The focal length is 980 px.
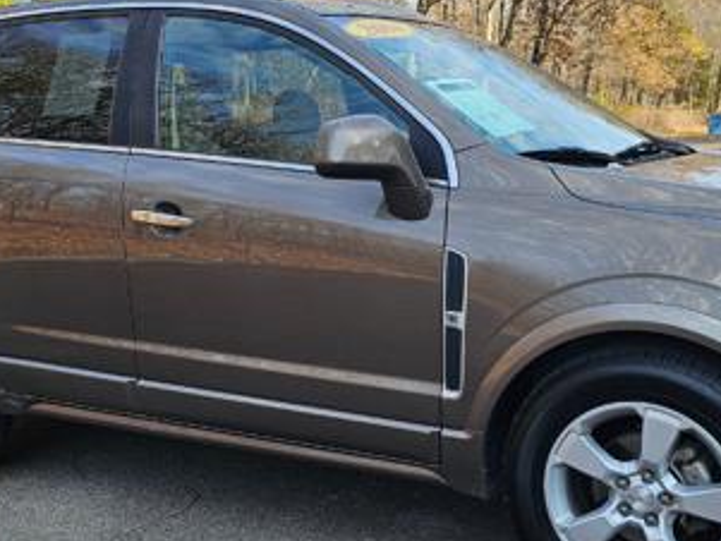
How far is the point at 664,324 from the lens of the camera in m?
2.50

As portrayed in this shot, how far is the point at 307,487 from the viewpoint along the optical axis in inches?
149

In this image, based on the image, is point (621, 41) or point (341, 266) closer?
point (341, 266)

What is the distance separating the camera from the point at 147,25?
3500 mm

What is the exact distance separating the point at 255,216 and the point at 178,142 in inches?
17.7

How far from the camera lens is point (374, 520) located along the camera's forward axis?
11.4 feet

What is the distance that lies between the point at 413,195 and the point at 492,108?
0.53 metres

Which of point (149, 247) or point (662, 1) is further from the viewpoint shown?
point (662, 1)

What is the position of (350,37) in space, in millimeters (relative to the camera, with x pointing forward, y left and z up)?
(3141, 24, 730)

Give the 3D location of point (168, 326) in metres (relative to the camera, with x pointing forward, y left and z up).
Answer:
(3.31, 0.63, -0.19)

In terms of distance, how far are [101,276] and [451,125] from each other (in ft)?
4.34

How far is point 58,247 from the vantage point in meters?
3.49

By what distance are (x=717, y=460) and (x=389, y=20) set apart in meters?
1.89

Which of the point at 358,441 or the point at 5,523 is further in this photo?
the point at 5,523

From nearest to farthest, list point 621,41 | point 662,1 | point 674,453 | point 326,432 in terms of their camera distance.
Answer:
1. point 674,453
2. point 326,432
3. point 662,1
4. point 621,41

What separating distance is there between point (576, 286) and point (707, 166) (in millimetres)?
884

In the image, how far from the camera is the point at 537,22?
2938 centimetres

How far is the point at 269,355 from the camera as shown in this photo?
3.14m

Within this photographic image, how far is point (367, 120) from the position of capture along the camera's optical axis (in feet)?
8.91

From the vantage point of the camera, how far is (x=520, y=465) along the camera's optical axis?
276cm

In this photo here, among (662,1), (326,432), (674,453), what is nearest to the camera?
(674,453)

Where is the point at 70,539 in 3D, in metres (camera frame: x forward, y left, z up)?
(3.42, 1.00, -0.94)

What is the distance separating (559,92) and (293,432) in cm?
167
